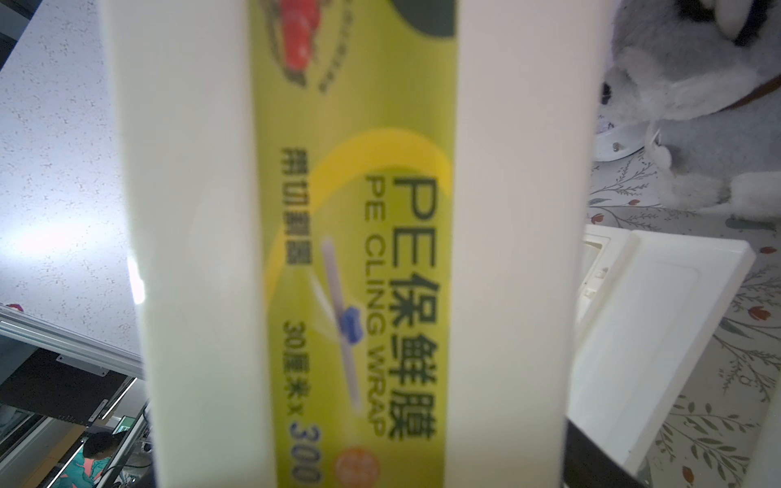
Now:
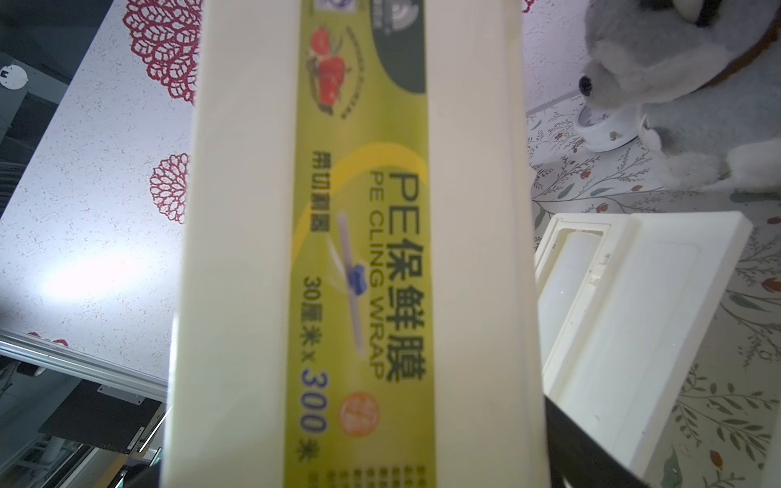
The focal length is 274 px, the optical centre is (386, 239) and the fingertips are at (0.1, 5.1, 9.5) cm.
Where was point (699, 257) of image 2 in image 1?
[699, 283]
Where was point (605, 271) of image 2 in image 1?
[601, 285]
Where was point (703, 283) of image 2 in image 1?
[700, 309]
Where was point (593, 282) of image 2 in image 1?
[588, 295]
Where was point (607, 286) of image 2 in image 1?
[602, 300]
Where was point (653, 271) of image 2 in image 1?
[649, 291]
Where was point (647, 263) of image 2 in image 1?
[644, 281]
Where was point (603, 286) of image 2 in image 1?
[598, 301]
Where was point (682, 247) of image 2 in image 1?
[682, 270]
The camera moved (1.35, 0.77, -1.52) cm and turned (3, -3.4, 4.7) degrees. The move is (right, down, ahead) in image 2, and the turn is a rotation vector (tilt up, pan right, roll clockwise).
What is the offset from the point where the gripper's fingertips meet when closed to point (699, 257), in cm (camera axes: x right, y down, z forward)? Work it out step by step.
Match in image 1: (699, 283)
Lens distortion: small
Without the rotation = (699, 283) rotated by (-3, 3.4, -4.7) degrees = (745, 273)
Disparity in x = 745 − 699 = 46 px
Pixels from centre = 745 − 386 = 359 px
Depth = (focal length × move right − pixels from centre × move ahead) / disparity = (274 × 1.35 − 359 × (-1.52)) / 46 = (369.9 − (-545.68)) / 46 = 915.58 / 46 = 19.9 cm
Right of the camera ≈ 22.9 cm
Down from the camera ≈ 1.2 cm
From the fingertips = (right, down, depth) − fingertips = (22.9, 1.2, 19.9) − (0.1, 5.1, 9.5) = (22.8, -3.9, 10.4) cm
Is that point where the fingertips would close? no
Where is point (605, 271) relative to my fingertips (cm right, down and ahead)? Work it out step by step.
Match in image 1: (601, 285)
Lens distortion: small
Without the rotation = (601, 285) rotated by (-3, 3.4, -4.7) degrees = (635, 283)
Disparity in x = 635 − 605 = 30 px
Pixels from centre = 635 − 386 = 249 px
Depth = (focal length × move right − pixels from centre × move ahead) / disparity = (274 × 1.35 − 249 × (-1.52)) / 30 = (369.9 − (-378.48)) / 30 = 748.38 / 30 = 24.9 cm
Right of the camera ≈ 19.9 cm
Down from the camera ≈ 2.7 cm
From the fingertips = (right, down, depth) − fingertips = (19.9, 2.7, 24.9) − (0.1, 5.1, 9.5) = (19.8, -2.4, 15.4) cm
Is that point where the fingertips would close? no
